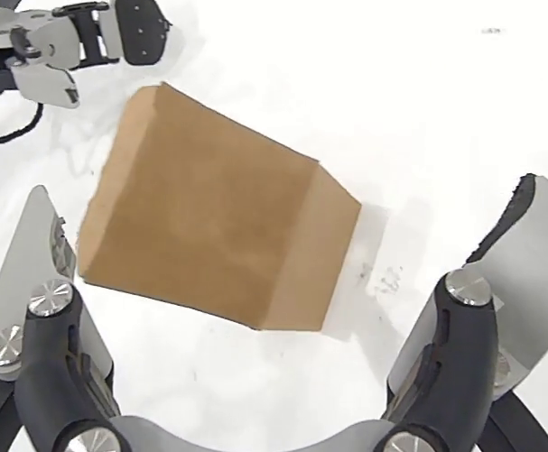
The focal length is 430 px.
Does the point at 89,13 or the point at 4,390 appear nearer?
the point at 4,390

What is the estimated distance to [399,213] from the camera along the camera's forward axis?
0.853 ft

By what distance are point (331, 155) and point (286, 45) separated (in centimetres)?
10.5

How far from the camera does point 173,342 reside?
1.018ft

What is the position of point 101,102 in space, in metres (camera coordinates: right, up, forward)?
(-0.176, 0.119, 0.410)

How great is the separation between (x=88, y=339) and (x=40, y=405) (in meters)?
0.015

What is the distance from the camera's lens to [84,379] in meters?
0.080

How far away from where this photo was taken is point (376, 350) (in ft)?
0.820

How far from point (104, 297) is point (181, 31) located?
9.56 inches

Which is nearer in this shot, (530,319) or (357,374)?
(530,319)

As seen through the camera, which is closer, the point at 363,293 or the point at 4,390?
the point at 4,390

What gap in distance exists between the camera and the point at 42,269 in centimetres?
9.5

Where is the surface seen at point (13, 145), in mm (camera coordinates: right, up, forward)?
(-290, 86, 458)

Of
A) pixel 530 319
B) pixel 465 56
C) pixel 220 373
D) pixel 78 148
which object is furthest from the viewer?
pixel 78 148

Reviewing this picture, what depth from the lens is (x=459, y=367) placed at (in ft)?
0.237

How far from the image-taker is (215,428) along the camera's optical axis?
0.282 metres

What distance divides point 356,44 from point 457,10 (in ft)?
0.234

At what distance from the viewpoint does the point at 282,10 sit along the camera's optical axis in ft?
1.100

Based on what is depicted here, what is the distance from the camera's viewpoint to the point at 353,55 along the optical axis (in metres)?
0.297

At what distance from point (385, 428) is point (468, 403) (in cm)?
1.4

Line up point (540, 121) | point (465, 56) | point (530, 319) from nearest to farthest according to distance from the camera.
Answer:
point (530, 319)
point (540, 121)
point (465, 56)

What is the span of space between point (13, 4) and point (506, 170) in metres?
1.439

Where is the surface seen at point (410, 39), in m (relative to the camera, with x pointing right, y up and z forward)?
(0.088, 0.125, 0.280)
